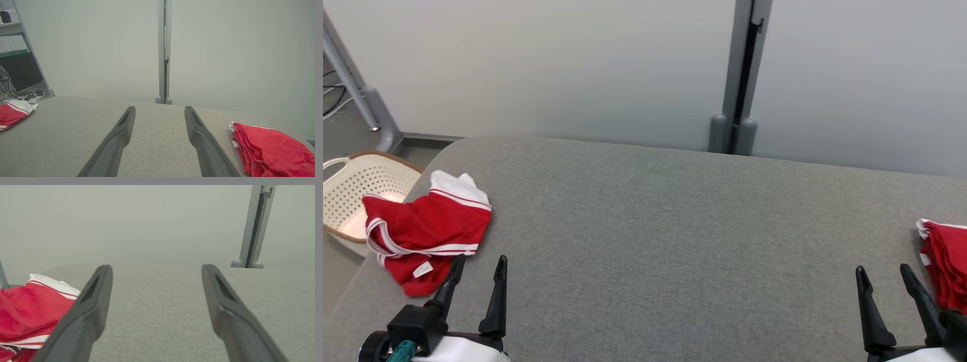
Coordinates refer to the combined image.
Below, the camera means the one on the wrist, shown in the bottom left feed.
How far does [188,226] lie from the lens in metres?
0.788

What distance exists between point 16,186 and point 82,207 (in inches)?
9.37

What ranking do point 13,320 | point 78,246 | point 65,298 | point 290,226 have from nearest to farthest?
1. point 13,320
2. point 65,298
3. point 290,226
4. point 78,246

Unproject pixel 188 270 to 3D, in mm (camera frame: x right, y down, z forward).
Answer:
(69, -7, 500)

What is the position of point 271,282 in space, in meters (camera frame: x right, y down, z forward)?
(0.226, 0.018, 0.444)

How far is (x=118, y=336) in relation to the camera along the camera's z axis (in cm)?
31.6

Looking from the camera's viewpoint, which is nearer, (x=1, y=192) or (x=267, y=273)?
(x=267, y=273)

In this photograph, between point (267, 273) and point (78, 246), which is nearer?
point (267, 273)

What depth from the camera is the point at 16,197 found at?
2.575 ft

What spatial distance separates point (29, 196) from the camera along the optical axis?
0.780 meters

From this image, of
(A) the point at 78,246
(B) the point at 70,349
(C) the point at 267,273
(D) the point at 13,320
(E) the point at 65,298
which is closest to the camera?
(B) the point at 70,349

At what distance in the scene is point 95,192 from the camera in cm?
75.5

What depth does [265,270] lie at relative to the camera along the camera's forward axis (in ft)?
1.644

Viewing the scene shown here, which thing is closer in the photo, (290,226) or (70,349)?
(70,349)

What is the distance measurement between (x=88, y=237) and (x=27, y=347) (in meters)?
0.637

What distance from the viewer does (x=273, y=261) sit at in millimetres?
821

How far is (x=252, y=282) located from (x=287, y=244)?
44.7 cm

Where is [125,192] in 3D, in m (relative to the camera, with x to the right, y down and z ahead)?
(-0.110, -0.274, 0.749)

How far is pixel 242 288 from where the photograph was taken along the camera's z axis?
16.62 inches

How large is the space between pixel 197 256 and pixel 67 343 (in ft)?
2.640

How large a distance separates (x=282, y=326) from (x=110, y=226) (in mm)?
649

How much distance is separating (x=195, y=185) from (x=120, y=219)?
28.6 cm

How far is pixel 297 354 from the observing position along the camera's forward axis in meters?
0.285
